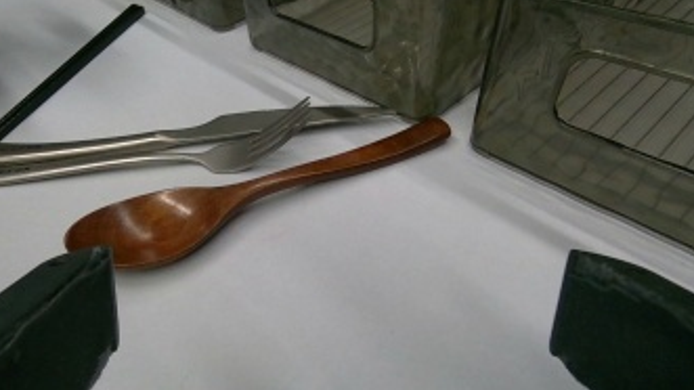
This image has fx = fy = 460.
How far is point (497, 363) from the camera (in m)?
0.148
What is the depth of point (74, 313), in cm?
7.0
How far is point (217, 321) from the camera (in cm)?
17.2
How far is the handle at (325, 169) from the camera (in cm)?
22.6
